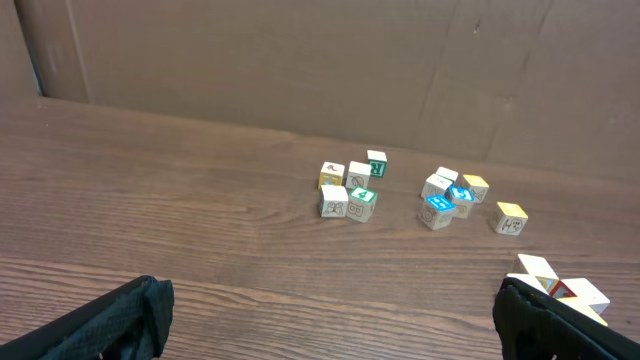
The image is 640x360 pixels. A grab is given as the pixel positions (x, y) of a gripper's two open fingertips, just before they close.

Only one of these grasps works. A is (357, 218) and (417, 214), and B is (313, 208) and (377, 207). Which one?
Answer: B

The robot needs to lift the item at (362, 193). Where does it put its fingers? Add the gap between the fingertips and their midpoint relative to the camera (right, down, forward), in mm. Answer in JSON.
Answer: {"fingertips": [[312, 206], [379, 210]], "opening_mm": 86, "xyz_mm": [31, 36, 411]}

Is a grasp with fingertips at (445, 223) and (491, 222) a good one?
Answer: No

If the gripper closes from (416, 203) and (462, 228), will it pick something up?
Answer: Yes

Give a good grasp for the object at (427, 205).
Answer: [[412, 208], [457, 225]]

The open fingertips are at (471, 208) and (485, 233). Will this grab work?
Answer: No

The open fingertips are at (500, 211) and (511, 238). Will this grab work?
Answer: Yes

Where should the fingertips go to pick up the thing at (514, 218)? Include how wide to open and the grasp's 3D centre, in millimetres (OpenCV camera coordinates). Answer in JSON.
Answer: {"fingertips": [[487, 210], [527, 238]], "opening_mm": 62, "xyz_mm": [248, 58, 432]}

